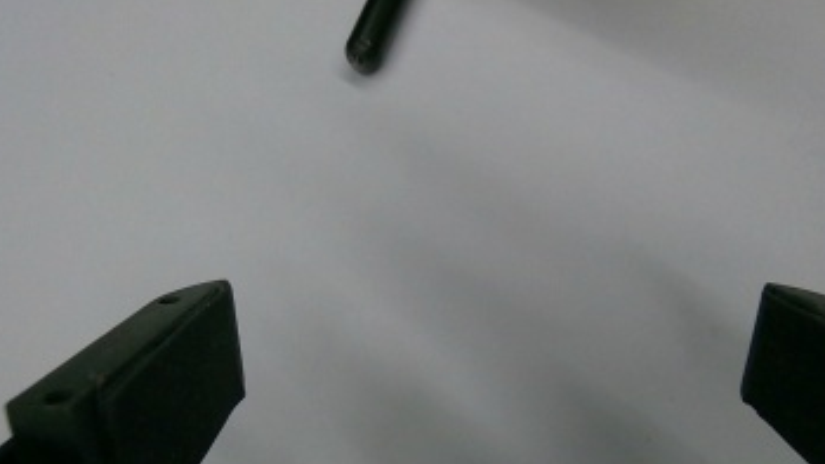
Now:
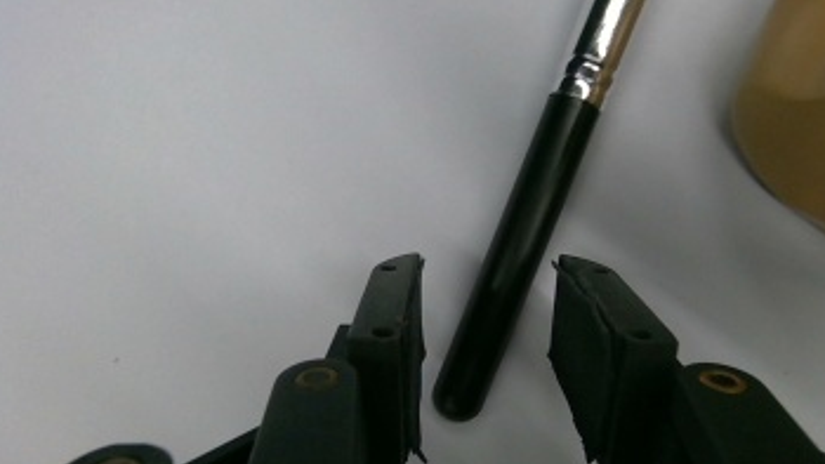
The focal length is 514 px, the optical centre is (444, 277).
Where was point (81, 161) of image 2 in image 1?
out of view
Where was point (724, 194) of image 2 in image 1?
out of view
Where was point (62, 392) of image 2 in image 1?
[65, 94]
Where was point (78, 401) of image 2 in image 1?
[77, 99]
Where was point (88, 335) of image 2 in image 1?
[93, 58]
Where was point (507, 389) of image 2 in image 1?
[405, 62]
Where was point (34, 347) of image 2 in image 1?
[49, 68]
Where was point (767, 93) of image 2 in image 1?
out of view
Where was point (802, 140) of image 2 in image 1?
out of view
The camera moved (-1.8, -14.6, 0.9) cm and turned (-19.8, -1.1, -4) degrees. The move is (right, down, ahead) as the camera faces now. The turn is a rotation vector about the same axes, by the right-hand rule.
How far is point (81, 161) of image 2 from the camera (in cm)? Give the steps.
In image 1: out of view, so can't triangulate
Depth by eye ≈ 12.4 cm
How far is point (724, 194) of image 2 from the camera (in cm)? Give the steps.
In image 1: out of view, so can't triangulate
Depth by eye ≈ 11.8 cm
